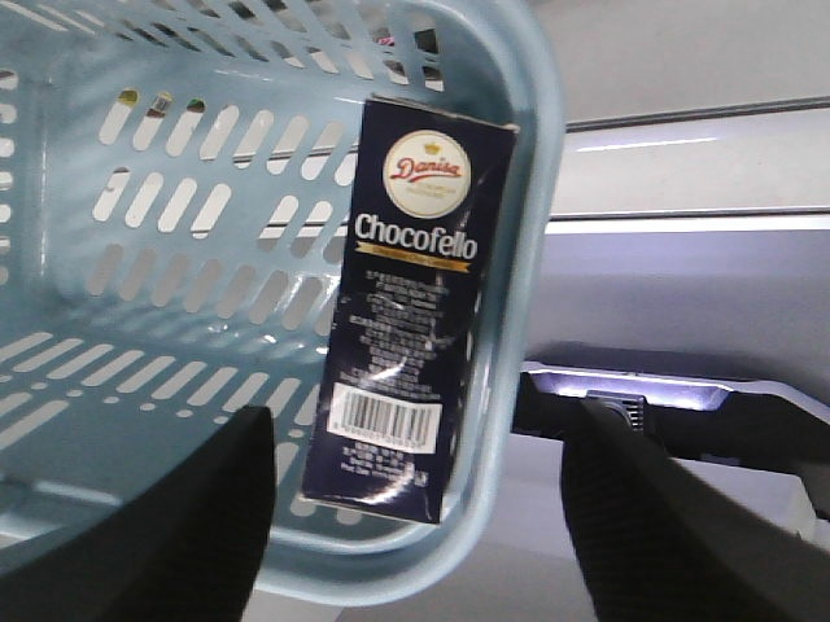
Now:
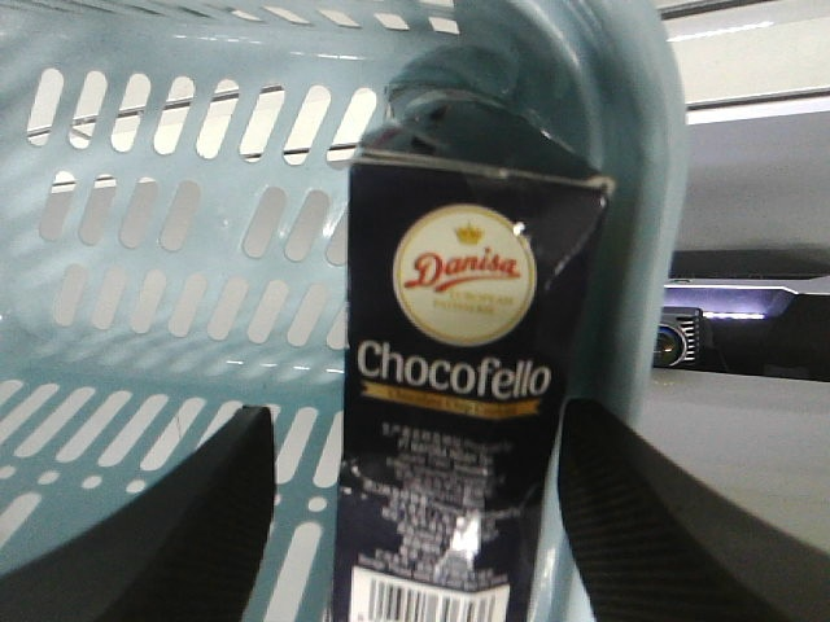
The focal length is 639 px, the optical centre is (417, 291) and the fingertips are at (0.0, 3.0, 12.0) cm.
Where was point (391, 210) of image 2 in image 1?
[386, 130]
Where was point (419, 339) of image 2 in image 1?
[396, 213]
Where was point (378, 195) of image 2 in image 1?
[378, 120]
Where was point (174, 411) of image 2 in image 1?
[180, 367]
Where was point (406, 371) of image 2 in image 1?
[386, 234]
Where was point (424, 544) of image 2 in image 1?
[386, 362]
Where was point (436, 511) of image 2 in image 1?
[396, 335]
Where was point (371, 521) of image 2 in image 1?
[352, 346]
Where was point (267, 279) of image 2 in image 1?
[273, 269]
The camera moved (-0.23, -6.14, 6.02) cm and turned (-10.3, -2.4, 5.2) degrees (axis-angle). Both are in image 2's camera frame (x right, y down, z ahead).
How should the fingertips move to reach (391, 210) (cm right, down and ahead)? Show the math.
In image 1: (386, 130)
Lens distortion: small
Without the rotation = (386, 130) rotated by (10.3, 2.4, -5.2) degrees = (391, 4)
Shift in y = 4 − 210 = -206 px
Pixels from centre = 4 − 291 = -287 px
Depth = (focal length × move down − pixels from centre × move ahead) / shift = (639 × (-6.14) − (-287) × 6.02) / (-206) = (-3923.46 − (-1727.74)) / (-206) = -2195.72 / (-206) = 10.7 cm
Right of the camera = (x − centre x) × depth / focal length = (391 − 417) × 10.7 / 639 = -0.4 cm
Down from the camera = (y − centre y) × depth / focal length = (210 − 291) × 10.7 / 639 = -1.4 cm
From the fingertips = (right, down, depth) − fingertips = (-0.4, -1.4, 10.7) − (0.0, 3.0, 12.0) = (-0.4, -4.4, -1.3) cm
Between the fingers? no
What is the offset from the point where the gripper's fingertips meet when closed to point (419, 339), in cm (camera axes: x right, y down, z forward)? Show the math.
In image 1: (396, 213)
Lens distortion: small
Without the rotation = (396, 213) rotated by (10.3, 2.4, -5.2) degrees = (410, 94)
Shift in y = 94 − 339 = -245 px
Pixels from centre = 94 − 291 = -197 px
Depth = (focal length × move down − pixels from centre × move ahead) / shift = (639 × (-6.14) − (-197) × 6.02) / (-245) = (-3923.46 − (-1185.94)) / (-245) = -2737.52 / (-245) = 11.2 cm
Right of the camera = (x − centre x) × depth / focal length = (419 − 417) × 11.2 / 639 = 0.0 cm
Down from the camera = (y − centre y) × depth / focal length = (339 − 291) × 11.2 / 639 = 0.8 cm
From the fingertips = (right, down, depth) − fingertips = (0.0, 0.8, 11.2) − (0.0, 3.0, 12.0) = (0.0, -2.2, -0.8) cm
Between the fingers? no
